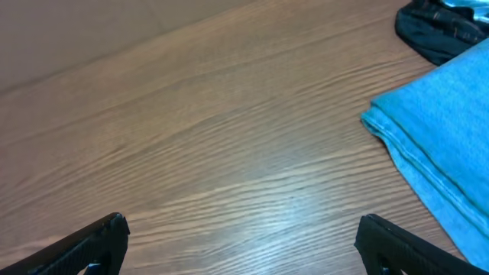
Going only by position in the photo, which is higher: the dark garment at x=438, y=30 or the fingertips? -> The dark garment at x=438, y=30
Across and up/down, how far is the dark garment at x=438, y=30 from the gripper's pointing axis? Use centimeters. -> 29 cm right / 6 cm up
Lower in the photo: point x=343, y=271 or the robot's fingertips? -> Point x=343, y=271
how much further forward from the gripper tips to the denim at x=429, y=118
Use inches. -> ~8 in
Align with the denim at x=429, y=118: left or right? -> Right
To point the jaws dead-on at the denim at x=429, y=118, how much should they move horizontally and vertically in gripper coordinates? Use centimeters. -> 22 cm right / 3 cm down
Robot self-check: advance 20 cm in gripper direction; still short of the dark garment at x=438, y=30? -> Yes
